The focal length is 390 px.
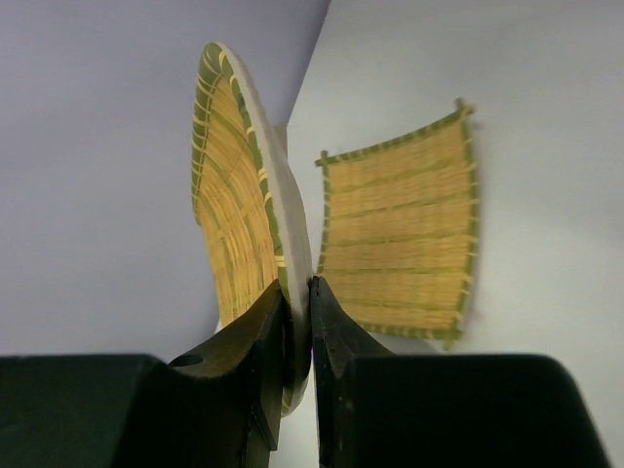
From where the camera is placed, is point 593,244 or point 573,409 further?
point 593,244

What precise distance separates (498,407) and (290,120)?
0.640 m

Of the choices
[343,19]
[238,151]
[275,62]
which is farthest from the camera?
[275,62]

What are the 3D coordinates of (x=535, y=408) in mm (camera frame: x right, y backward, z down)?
(18, -31, 14)

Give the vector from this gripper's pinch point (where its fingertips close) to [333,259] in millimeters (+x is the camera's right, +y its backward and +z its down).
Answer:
(29, -309, 8)

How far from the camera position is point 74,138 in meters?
0.522

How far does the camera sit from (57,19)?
47.1cm

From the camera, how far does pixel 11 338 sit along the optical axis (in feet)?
1.871

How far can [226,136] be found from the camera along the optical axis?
199 mm

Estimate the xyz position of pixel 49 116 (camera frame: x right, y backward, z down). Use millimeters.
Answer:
(-348, -500, -158)

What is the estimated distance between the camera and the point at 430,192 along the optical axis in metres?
0.373

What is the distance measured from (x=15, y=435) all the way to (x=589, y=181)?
32.8 centimetres

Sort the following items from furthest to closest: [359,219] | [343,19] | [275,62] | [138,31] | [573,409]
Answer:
[275,62], [343,19], [138,31], [359,219], [573,409]

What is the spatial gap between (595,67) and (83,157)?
0.589 metres

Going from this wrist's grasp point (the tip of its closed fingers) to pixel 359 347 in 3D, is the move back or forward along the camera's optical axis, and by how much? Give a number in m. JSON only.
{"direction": "back", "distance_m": 0.067}

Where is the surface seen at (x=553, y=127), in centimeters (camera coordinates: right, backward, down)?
(18.6, -29.7, -8.5)

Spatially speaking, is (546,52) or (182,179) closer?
(546,52)

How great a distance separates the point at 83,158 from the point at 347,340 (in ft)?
1.883

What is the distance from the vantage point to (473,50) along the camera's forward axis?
0.373 meters

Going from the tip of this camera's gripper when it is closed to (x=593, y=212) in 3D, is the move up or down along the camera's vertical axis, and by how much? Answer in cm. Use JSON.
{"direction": "up", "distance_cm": 3.6}

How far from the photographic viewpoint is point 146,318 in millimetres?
665

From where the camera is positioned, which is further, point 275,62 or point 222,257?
point 275,62

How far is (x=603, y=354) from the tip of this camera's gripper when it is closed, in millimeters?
217

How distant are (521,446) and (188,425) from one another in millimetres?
35

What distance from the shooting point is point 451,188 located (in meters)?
0.354

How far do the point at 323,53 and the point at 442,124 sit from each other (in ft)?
1.012

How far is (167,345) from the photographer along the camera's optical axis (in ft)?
2.306
